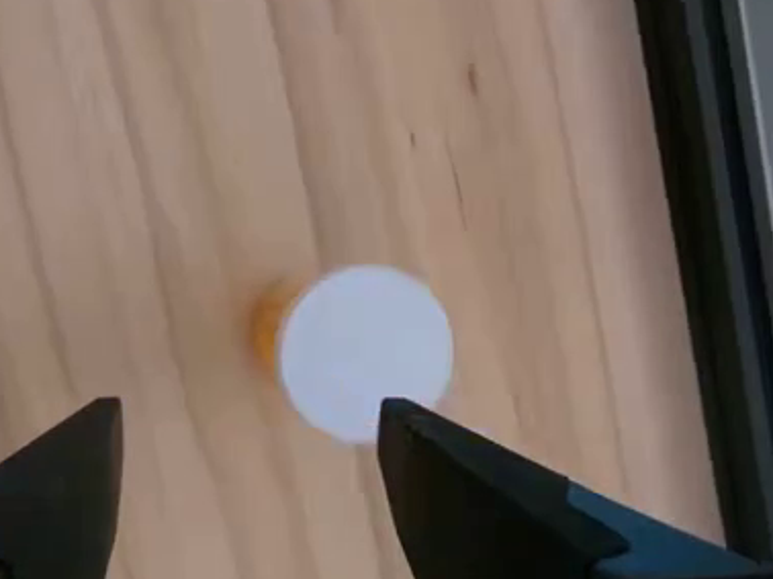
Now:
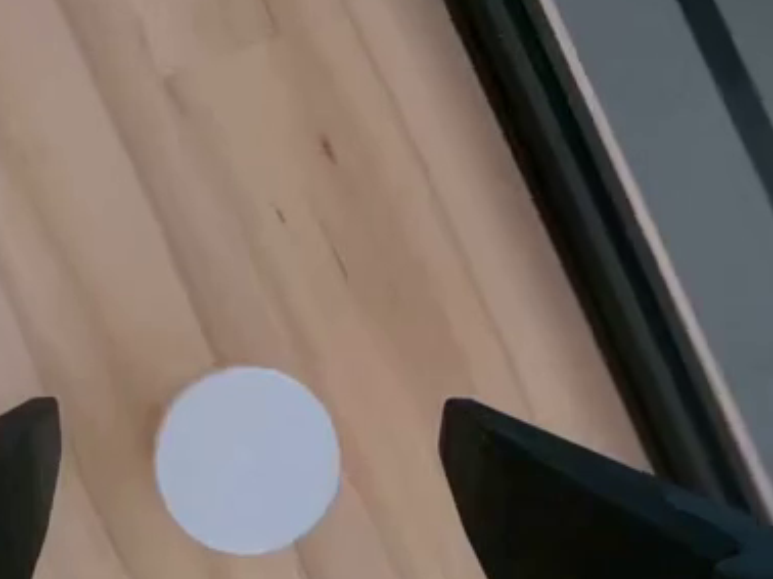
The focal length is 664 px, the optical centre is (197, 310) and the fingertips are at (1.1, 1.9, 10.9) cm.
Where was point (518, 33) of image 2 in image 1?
[702, 4]
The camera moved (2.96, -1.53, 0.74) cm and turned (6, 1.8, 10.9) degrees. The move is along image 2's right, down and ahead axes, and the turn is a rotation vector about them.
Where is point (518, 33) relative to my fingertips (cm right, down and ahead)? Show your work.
Match in image 1: (702, 4)
Lens distortion: small
Corrected for the turn = (702, 4) rotated by (-6, -1.8, -10.9) degrees = (592, 9)
Parallax in x = 592 - 518 = 74 px
Pixels from centre = 592 - 197 = 395 px
Depth = (focal length * move right - pixels from centre * move ahead) / parallax = (664 * 2.96 - 395 * 0.74) / 74 = (1965.44 - 292.3) / 74 = 1673.14 / 74 = 22.6 cm
Right of the camera ~ 11.1 cm
Down from the camera ~ -9.6 cm
From the fingertips = (right, down, depth) - fingertips = (11.1, -9.6, 22.6) - (1.1, 1.9, 10.9) = (10.0, -11.5, 11.7) cm
Between the fingers? no
